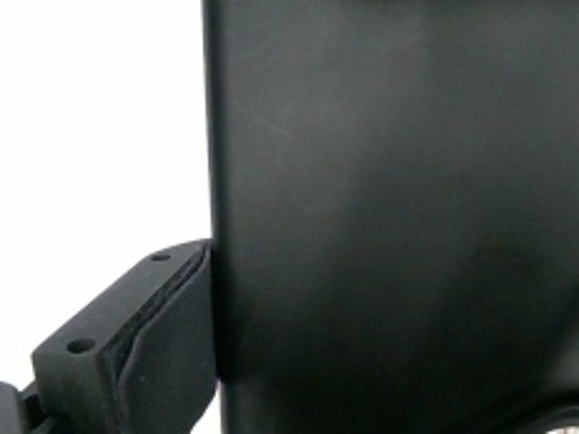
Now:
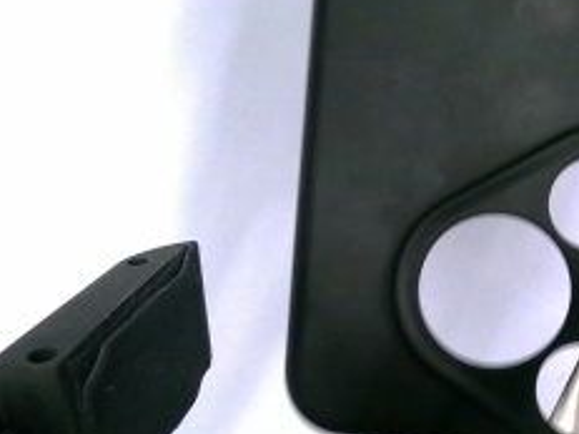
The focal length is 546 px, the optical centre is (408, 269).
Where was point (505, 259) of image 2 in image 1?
hidden
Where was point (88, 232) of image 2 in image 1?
out of view
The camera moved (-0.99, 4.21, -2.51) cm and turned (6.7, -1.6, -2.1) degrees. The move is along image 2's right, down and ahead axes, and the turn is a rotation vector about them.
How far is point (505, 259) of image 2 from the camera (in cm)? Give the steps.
Same point in image 1: hidden, so can't triangulate
Depth ≈ 22.2 cm
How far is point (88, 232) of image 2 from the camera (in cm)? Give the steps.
Same point in image 1: out of view, so can't triangulate
Depth ≈ 18.4 cm
